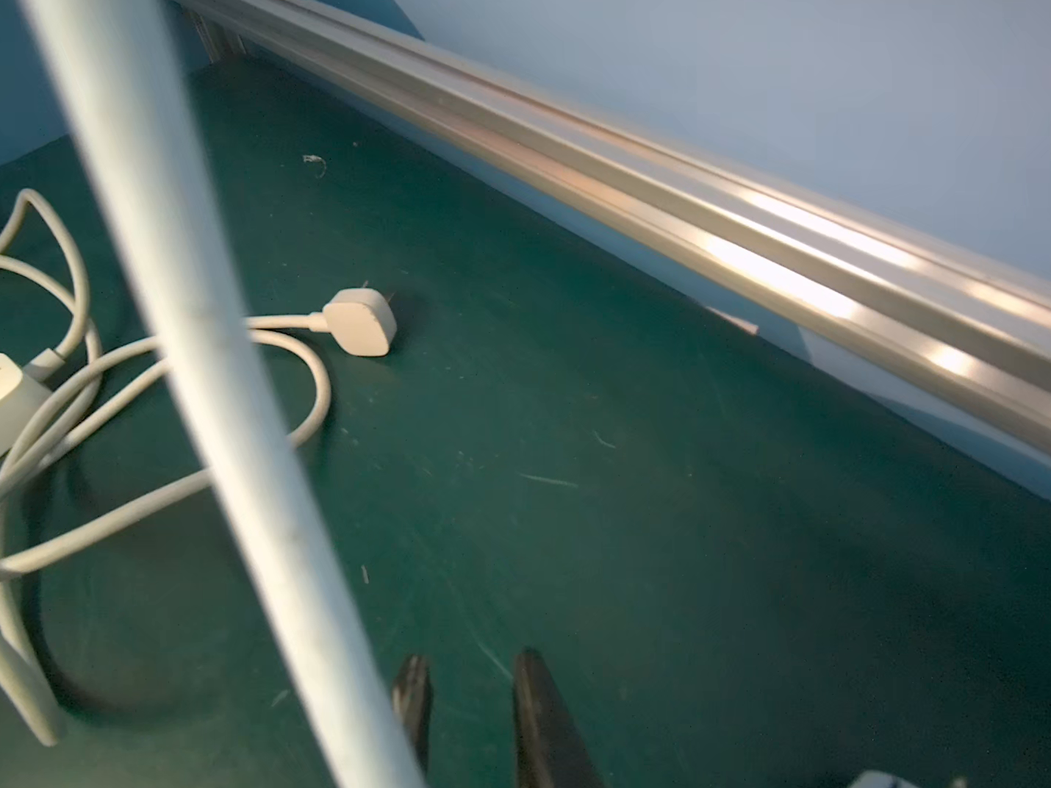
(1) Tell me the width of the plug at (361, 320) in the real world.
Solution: 1.6in
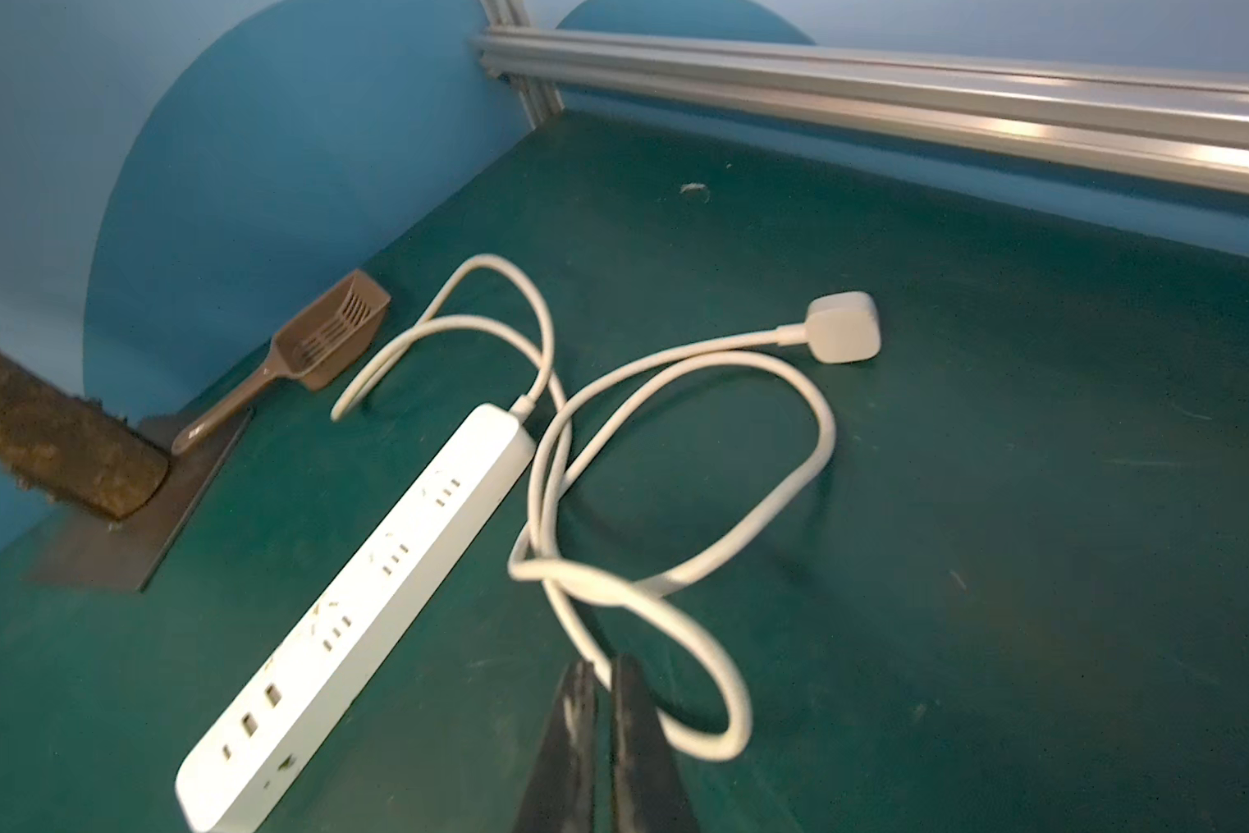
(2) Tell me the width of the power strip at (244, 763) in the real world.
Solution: 1.8in
